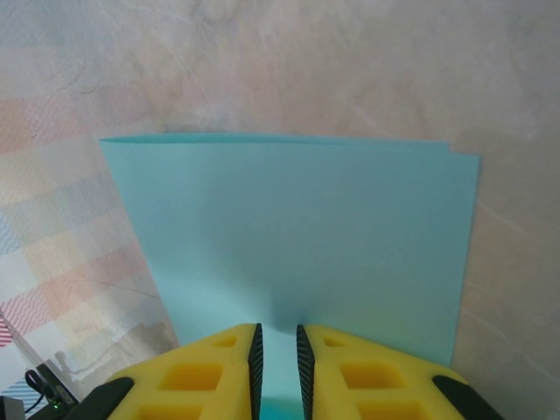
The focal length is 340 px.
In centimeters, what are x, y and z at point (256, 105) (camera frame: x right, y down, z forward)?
(-0.4, -2.3, 7.3)

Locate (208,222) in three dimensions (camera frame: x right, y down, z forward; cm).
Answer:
(-2.0, 0.3, 10.0)

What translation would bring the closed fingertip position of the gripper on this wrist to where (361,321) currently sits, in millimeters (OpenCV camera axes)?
(18, -10, -14)

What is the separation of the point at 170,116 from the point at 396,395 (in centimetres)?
8.3

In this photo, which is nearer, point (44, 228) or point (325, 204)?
point (325, 204)

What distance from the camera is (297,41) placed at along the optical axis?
62 millimetres

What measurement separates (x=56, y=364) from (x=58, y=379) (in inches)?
2.38

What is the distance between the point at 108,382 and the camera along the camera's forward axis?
61 millimetres

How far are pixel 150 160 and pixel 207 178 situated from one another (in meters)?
0.024

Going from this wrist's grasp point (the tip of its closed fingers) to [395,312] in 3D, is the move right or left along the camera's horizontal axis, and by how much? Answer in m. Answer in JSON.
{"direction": "right", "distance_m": 0.024}

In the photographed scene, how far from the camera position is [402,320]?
0.072m

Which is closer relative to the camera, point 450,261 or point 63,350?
point 450,261

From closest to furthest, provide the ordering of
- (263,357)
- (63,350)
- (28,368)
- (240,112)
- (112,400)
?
(112,400)
(240,112)
(263,357)
(63,350)
(28,368)

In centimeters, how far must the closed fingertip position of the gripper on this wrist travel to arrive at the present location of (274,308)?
0.9

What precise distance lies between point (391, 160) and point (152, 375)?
0.058m

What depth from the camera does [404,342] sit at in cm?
7.4

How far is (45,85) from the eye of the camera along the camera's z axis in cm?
13.4

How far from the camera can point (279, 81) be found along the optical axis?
68mm

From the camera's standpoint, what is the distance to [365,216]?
0.068 m

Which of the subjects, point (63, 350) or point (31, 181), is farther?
point (63, 350)

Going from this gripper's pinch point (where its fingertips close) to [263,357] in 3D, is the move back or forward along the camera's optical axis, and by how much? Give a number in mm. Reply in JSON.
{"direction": "forward", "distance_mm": 18}

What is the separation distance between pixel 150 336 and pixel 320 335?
4.73 inches

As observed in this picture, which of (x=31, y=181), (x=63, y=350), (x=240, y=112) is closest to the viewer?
(x=240, y=112)

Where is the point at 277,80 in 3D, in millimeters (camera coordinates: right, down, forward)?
(0, -26, 68)

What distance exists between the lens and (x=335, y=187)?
6.9cm

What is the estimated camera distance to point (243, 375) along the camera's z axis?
0.063 m

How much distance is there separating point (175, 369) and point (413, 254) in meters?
0.051
